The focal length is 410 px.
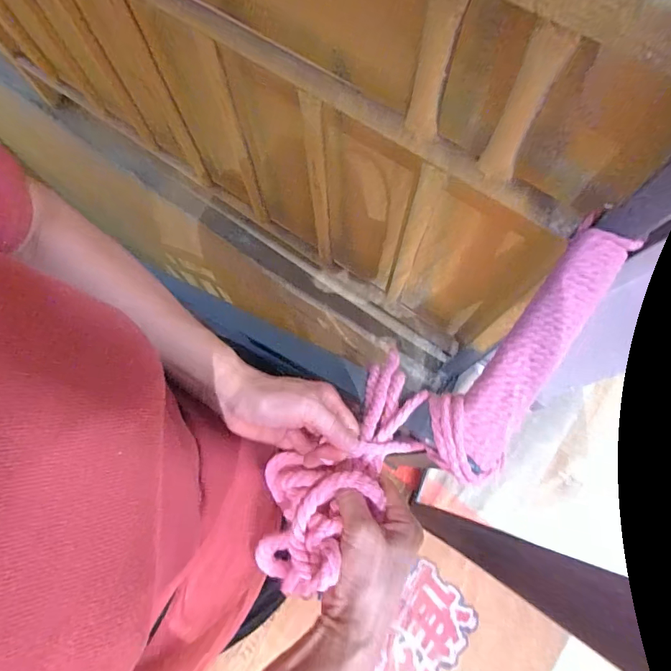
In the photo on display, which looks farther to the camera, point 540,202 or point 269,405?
point 540,202

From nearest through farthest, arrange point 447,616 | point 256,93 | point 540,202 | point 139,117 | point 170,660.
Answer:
point 170,660
point 540,202
point 256,93
point 447,616
point 139,117

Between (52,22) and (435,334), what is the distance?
113.3 centimetres

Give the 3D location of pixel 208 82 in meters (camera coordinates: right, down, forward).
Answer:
(-0.230, -0.460, 0.751)

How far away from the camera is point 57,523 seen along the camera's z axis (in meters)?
0.173

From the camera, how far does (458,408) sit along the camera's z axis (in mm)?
385

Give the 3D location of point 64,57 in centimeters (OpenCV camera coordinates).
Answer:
(-69.5, -71.3, 106.1)

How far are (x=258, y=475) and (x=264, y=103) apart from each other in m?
0.634

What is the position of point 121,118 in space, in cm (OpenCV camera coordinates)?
(-59.3, -60.4, 114.9)

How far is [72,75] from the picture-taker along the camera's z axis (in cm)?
112.7

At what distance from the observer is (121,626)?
186mm

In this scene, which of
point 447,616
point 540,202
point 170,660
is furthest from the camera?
point 447,616

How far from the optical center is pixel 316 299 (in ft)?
3.985

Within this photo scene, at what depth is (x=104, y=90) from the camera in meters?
1.077

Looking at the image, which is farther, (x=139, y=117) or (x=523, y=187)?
(x=139, y=117)

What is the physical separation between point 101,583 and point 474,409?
0.308m

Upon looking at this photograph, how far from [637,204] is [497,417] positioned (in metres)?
0.242

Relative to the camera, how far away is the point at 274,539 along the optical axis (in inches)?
13.97

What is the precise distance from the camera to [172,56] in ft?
2.461

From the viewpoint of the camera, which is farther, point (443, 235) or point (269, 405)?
point (443, 235)

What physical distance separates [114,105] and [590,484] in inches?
61.61

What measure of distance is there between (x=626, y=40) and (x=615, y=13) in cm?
2.0

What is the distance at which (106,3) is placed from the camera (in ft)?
2.388
